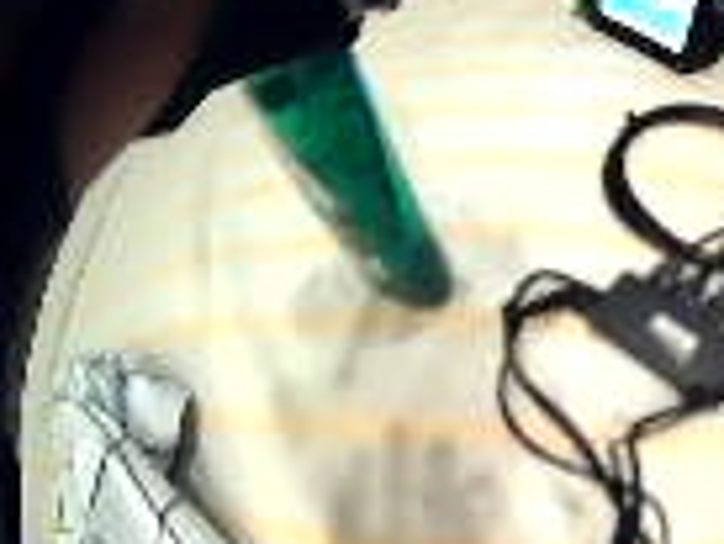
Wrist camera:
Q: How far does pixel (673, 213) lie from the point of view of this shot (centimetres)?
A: ~20.2 centimetres
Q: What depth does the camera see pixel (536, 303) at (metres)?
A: ~0.197 metres
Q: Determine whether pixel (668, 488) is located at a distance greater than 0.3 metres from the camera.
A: No
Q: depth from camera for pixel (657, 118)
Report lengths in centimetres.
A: ~24.1 centimetres
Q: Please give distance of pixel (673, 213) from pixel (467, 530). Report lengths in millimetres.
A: ~226 millimetres
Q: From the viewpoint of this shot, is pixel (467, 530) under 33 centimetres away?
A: Yes
